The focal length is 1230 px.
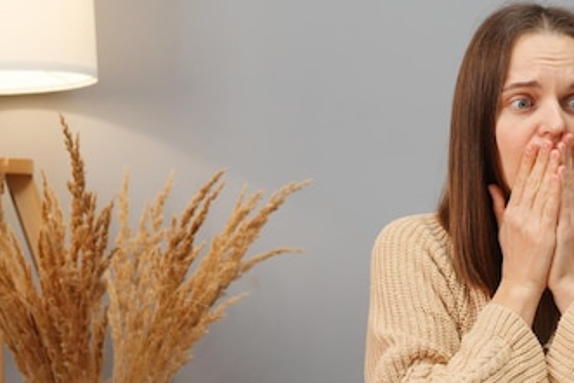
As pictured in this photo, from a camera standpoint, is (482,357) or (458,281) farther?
(458,281)

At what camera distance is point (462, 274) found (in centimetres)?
168

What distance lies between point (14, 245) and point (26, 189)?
0.80ft

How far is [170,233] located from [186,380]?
0.47m

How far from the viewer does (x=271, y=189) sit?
249 centimetres

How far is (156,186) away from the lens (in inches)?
99.0

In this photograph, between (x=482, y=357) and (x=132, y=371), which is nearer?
(x=482, y=357)

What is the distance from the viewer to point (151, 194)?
2.51 meters

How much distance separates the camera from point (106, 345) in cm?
252

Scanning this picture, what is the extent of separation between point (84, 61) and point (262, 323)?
25.1 inches

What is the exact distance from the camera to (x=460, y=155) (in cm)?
175

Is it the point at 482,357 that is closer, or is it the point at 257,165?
the point at 482,357

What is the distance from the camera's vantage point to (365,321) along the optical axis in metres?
2.49

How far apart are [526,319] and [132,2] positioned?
4.16ft

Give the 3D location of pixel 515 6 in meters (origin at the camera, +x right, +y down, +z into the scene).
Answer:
(0.34, -0.27, 1.80)

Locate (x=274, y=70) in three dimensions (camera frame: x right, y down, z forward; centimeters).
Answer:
(-2, -24, 250)

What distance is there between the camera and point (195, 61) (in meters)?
2.51

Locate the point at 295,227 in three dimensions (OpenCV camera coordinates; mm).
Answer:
(18, 74, 2487)

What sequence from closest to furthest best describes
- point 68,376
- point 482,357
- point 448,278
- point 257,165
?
point 482,357 < point 448,278 < point 68,376 < point 257,165

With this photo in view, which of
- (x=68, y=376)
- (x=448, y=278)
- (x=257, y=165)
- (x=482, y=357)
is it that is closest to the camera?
(x=482, y=357)

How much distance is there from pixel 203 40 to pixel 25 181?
1.52ft

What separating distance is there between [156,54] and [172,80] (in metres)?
0.06

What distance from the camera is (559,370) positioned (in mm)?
1471
